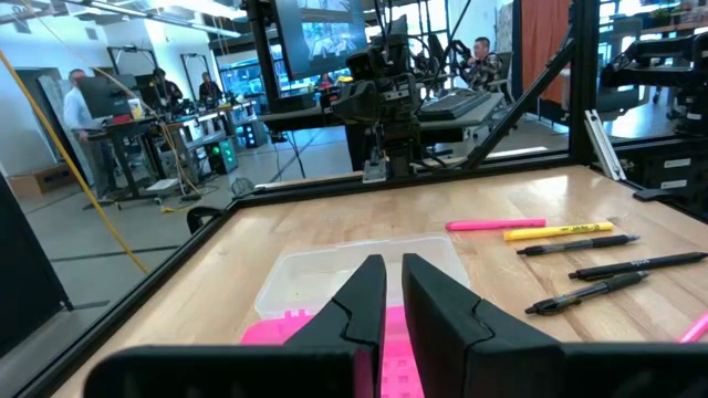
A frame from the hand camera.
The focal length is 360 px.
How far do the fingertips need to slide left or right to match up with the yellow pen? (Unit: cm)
Best guess: 22cm right.
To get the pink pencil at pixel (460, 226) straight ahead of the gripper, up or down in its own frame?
Move down.
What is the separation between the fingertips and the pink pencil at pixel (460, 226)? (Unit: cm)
I'd put it at 44cm.
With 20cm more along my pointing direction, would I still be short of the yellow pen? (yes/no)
yes
